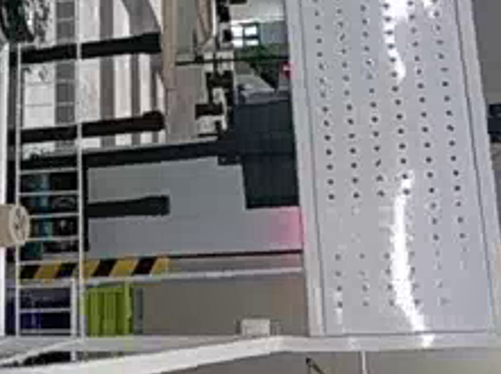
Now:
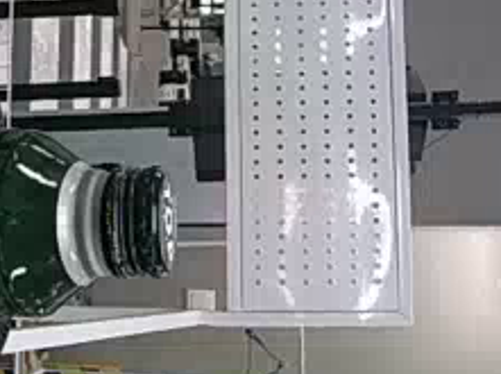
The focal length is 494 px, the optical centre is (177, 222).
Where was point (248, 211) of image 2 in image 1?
[325, 231]
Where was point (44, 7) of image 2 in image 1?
[89, 49]
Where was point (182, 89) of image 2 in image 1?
[219, 120]
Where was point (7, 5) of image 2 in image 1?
[52, 51]
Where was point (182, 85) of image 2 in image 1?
[219, 116]
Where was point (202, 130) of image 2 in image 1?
[250, 157]
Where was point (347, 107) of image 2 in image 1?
[422, 121]
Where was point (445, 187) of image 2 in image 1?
out of view
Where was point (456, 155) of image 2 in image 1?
out of view
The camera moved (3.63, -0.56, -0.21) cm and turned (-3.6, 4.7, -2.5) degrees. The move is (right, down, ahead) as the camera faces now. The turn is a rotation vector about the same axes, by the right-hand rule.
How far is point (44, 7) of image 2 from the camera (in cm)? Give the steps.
Same point in image 1: (89, 49)
Lens distortion: small
Without the rotation = (89, 49) rotated by (3.6, -4.7, 2.5) degrees = (52, 5)
Shift in x = 52 - 44 = 8 px, too small to triangulate
Depth ≈ 178.6 cm
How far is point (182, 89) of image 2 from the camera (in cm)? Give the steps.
Same point in image 1: (219, 120)
Lens distortion: small
Without the rotation = (219, 120) rotated by (3.6, -4.7, 2.5) degrees = (184, 89)
Shift in x = 184 - 182 = 2 px, too small to triangulate
Depth ≈ 922.0 cm
